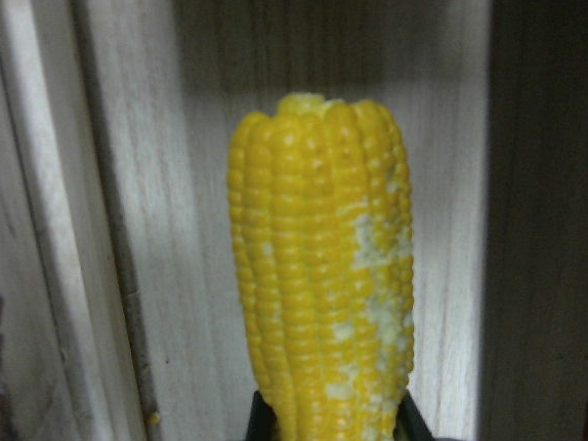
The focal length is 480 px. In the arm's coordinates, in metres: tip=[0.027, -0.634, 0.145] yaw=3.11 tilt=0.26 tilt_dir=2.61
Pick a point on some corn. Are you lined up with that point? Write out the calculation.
Corn: at (319, 172)
Where the gripper would land: (330, 417)
Offset right in the image ≈ -0.013 m
Offset up in the image ≈ 0.085 m
Image right, in the arm's axes = (cos(yaw), sin(yaw)) = (cos(3.11), sin(3.11)) = (-1.000, 0.032)
Image up, in the arm's axes = (-sin(yaw), cos(yaw)) = (-0.032, -1.000)
Move = offset right × image right + offset up × image up = -0.013 × (-1.000, 0.032) + 0.085 × (-0.032, -1.000) = (0.010, -0.085) m
Goal = tip + move = (0.027, -0.634) + (0.010, -0.085) = (0.037, -0.719) m
Distance to move = √(0.010² + (-0.085)²) = 0.086 m
Lined up (within 0.02 m)? 0.086 ≥ 0.02, so no
